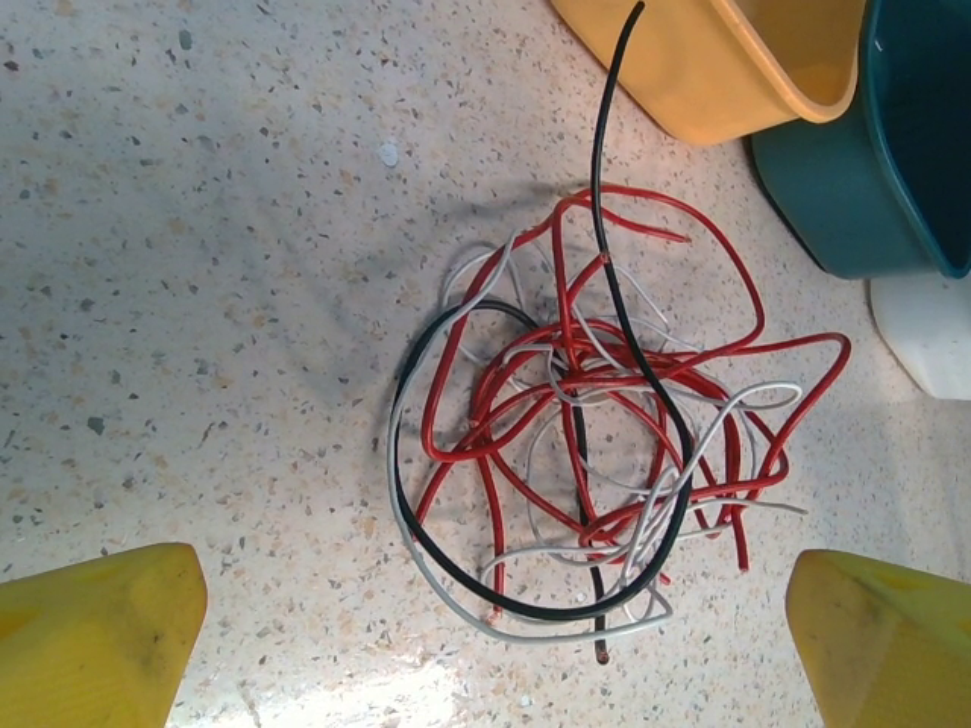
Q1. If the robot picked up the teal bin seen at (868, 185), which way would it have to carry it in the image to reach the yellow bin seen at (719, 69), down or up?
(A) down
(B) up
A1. (B)

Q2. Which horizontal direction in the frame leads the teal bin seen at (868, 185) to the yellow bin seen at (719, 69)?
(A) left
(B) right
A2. (A)

